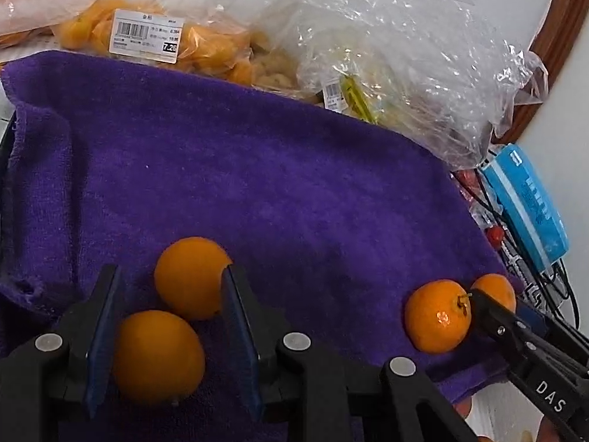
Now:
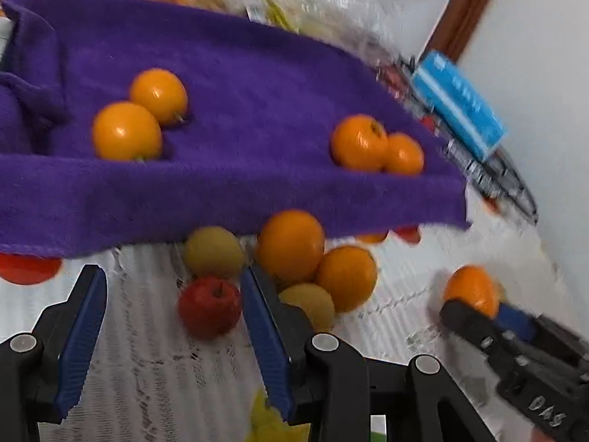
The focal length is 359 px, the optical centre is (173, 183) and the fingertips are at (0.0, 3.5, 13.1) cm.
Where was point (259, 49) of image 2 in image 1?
[333, 148]
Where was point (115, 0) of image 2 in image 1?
[156, 75]
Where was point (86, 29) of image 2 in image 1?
[115, 117]
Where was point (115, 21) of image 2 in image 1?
[156, 106]
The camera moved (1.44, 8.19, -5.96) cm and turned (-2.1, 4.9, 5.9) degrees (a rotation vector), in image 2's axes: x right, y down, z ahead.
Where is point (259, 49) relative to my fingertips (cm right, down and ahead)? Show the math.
Same point in image 1: (333, 148)
Lens distortion: too large to triangulate
Depth by eye ≈ 32.3 cm
Right of the camera ≈ 8.2 cm
Down from the camera ≈ -12.9 cm
Offset = (right, down, depth) − fingertips = (8.2, -12.9, 32.3) − (0.0, 3.5, 13.1) = (8.2, -16.4, 19.2) cm
Between the fingers? no
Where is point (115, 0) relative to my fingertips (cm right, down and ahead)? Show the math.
Same point in image 1: (156, 75)
Lens distortion: too large to triangulate
Depth by eye ≈ 26.7 cm
Right of the camera ≈ -4.9 cm
Down from the camera ≈ -15.2 cm
Offset = (right, down, depth) − fingertips = (-4.9, -15.2, 26.7) − (0.0, 3.5, 13.1) = (-4.9, -18.7, 13.6) cm
Between the fingers? no
